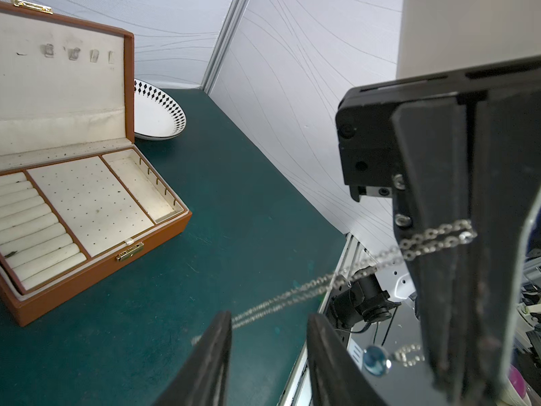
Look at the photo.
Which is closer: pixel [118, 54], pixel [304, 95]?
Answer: pixel [118, 54]
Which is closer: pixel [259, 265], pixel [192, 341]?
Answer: pixel [192, 341]
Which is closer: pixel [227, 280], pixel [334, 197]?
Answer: pixel [227, 280]
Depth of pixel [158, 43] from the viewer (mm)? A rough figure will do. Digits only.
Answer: 607
